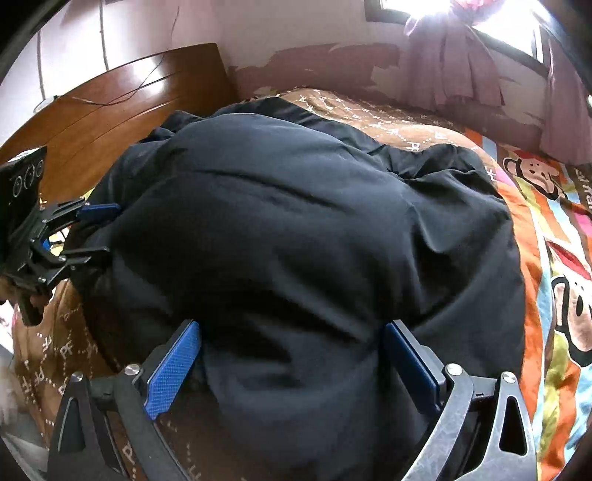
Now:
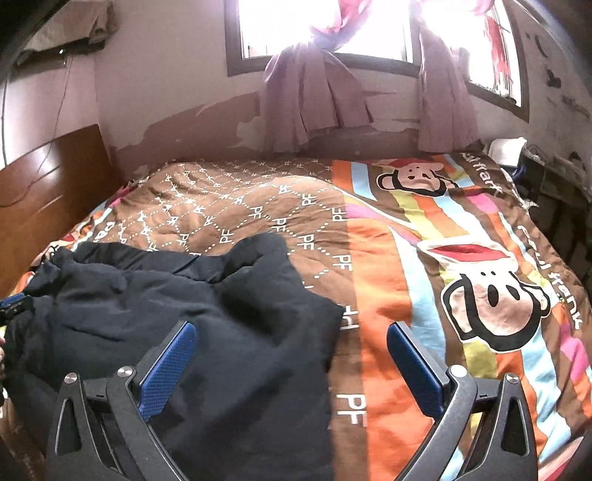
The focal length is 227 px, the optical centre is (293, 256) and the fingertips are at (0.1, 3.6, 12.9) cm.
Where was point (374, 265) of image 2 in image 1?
[519, 227]
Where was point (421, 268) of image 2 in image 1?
[545, 249]
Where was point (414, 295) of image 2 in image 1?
[543, 265]
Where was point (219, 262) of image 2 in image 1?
[411, 158]
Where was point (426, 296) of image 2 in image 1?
[547, 273]
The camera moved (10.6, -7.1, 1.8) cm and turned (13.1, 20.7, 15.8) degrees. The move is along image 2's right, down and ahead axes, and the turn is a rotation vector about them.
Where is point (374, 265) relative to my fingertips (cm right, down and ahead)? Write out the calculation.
In image 1: (519, 227)
Lens distortion: too large to triangulate
Depth ≈ 29.1 cm
Right of the camera ≈ 11.0 cm
Down from the camera ≈ 1.1 cm
Offset = (right, down, depth) − fingertips = (11.0, 1.1, 29.1) − (0.1, 3.6, 12.9) = (10.9, -2.5, 16.2) cm
If I closed now, would that point be between the fingertips? no
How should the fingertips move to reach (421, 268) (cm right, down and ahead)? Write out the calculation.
In image 1: (545, 249)
Lens distortion: too large to triangulate
Depth ≈ 29.6 cm
Right of the camera ≈ 19.0 cm
Down from the camera ≈ 1.7 cm
Offset = (right, down, depth) − fingertips = (19.0, 1.7, 29.6) − (0.1, 3.6, 12.9) = (18.9, -1.9, 16.7) cm
If I closed now, would that point be between the fingertips? no
